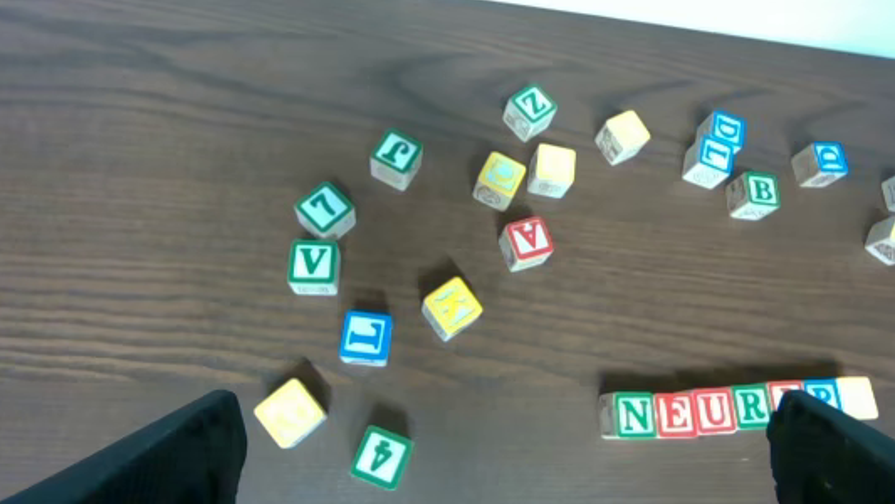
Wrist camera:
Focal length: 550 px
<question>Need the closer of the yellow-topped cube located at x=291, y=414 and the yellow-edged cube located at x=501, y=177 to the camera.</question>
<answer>the yellow-topped cube</answer>
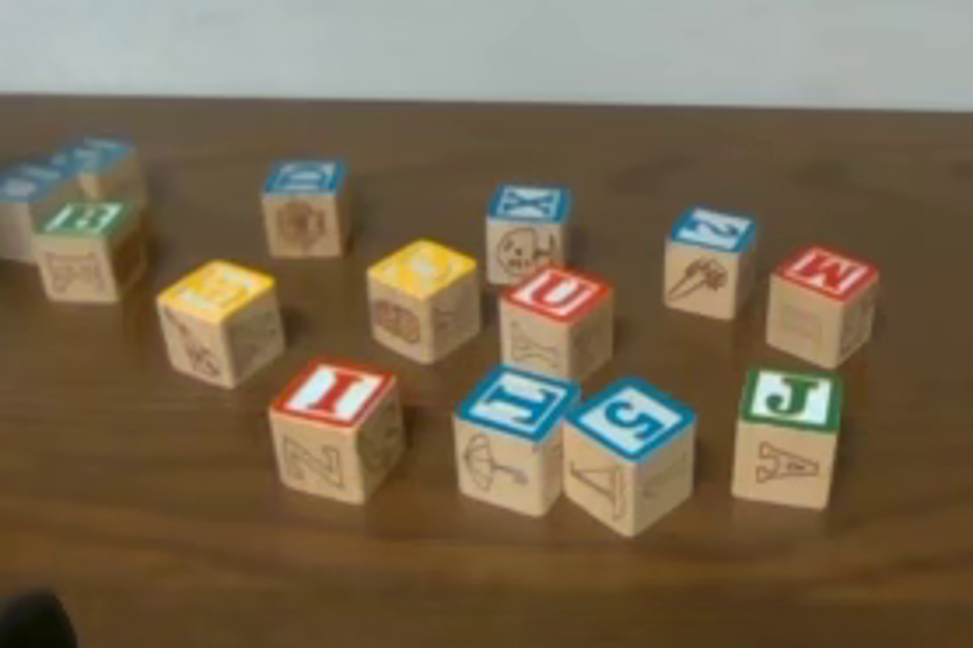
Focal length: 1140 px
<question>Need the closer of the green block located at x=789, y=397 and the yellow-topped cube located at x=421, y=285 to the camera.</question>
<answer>the green block</answer>
